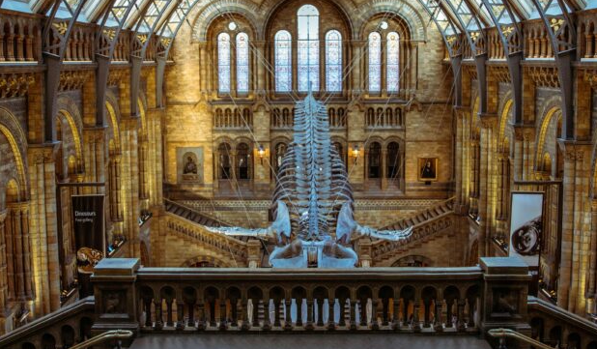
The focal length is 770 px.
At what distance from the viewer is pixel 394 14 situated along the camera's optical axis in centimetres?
3564

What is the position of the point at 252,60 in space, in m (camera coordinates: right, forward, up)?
(-2.17, 36.27, 5.41)

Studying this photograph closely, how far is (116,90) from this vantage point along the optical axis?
28.0 meters

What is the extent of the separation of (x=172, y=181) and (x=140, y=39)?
9.55 m

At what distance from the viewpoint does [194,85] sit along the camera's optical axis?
36.4 meters

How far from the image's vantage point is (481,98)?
28006 mm

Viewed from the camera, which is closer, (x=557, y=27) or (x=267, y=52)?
(x=557, y=27)

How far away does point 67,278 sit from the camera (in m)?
21.5

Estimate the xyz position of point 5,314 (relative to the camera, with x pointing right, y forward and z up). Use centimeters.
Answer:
(-679, 1799, -323)

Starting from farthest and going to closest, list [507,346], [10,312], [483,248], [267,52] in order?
[267,52] → [483,248] → [10,312] → [507,346]

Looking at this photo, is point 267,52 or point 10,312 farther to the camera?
point 267,52

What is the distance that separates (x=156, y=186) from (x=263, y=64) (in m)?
7.64

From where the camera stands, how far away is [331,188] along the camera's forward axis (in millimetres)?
29173

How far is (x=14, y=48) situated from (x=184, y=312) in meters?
10.3

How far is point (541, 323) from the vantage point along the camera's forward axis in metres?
9.57

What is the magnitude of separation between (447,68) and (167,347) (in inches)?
1129

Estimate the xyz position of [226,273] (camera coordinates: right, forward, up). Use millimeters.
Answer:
(-901, 9697, -1228)

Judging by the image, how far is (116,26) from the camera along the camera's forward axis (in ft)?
82.4

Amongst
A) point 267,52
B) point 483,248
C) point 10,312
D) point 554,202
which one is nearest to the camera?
point 10,312

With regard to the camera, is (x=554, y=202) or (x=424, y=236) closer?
(x=554, y=202)

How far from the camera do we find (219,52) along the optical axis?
36442 millimetres

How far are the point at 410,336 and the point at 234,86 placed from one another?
91.6 feet

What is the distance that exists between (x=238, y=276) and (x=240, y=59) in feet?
90.9
